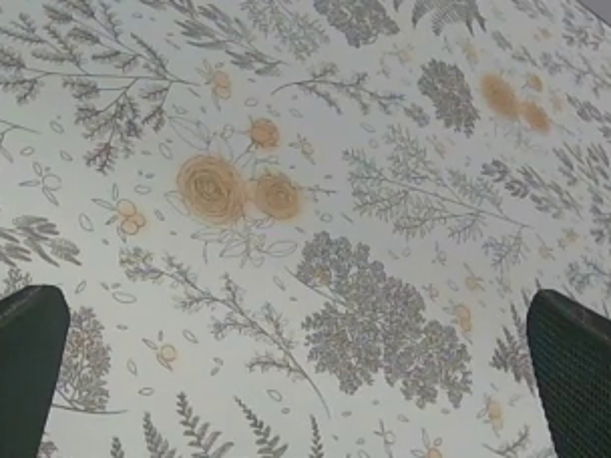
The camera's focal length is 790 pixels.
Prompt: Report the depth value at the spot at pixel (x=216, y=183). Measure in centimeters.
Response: 41.1 centimeters

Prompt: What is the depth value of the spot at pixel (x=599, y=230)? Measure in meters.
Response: 0.612 meters

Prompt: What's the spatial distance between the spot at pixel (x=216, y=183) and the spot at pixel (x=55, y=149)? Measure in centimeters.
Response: 8.5 centimeters

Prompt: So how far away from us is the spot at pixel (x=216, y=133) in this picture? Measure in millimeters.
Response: 424 millimeters

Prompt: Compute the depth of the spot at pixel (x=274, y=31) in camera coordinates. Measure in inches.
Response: 19.0 inches

